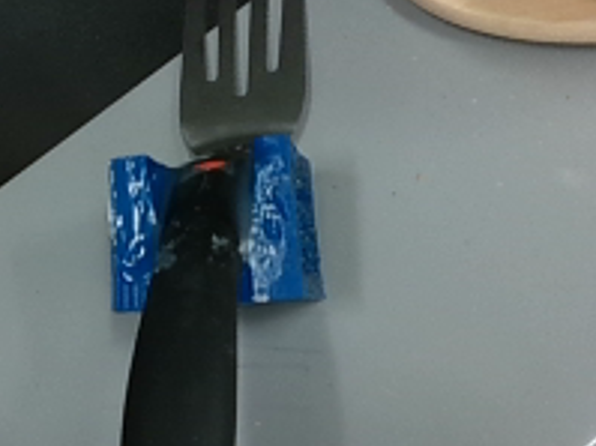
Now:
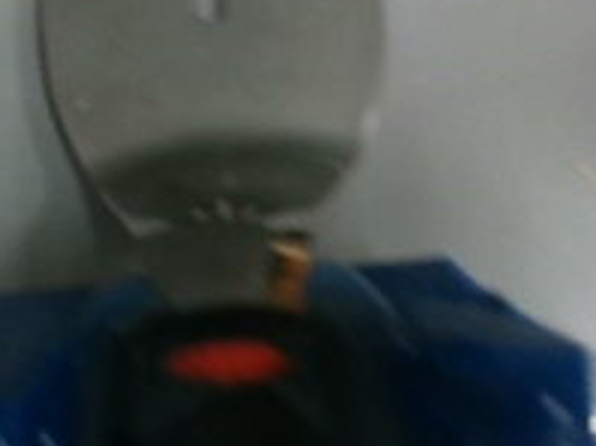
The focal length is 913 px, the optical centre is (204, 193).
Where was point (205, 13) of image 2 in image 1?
[240, 93]
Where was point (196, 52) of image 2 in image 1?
[235, 107]
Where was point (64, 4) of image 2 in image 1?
[189, 94]
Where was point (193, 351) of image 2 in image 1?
[204, 166]
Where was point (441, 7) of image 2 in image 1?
[333, 86]
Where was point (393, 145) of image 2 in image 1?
[310, 137]
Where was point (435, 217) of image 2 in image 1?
[324, 161]
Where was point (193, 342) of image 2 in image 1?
[205, 164]
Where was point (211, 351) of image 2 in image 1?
[209, 165]
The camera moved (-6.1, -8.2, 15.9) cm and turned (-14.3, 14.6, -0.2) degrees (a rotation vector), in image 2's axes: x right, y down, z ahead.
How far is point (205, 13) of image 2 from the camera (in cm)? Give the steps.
Match in image 1: (240, 93)
Lens distortion: small
Corrected for the turn = (240, 93) rotated by (14.3, -14.6, 0.2) degrees = (-1, -156)
Shift in x = -1 − 205 = -206 px
Pixels from centre = -1 − 204 = -205 px
Depth = (focal length × move right − pixels from centre × move ahead) ÷ shift = (913 × (-6.1) − (-205) × 15.9) ÷ (-206) = (-5569.3 − (-3259.5)) ÷ (-206) = -2309.8 ÷ (-206) = 11.2 cm
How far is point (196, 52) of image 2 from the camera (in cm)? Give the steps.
Match in image 1: (235, 107)
Lens distortion: small
Corrected for the turn = (235, 107) rotated by (14.3, -14.6, 0.2) degrees = (-7, -141)
Shift in x = -7 − 196 = -203 px
Pixels from centre = -7 − 204 = -211 px
Depth = (focal length × move right − pixels from centre × move ahead) ÷ shift = (913 × (-6.1) − (-211) × 15.9) ÷ (-203) = (-5569.3 − (-3354.9)) ÷ (-203) = -2214.4 ÷ (-203) = 10.9 cm
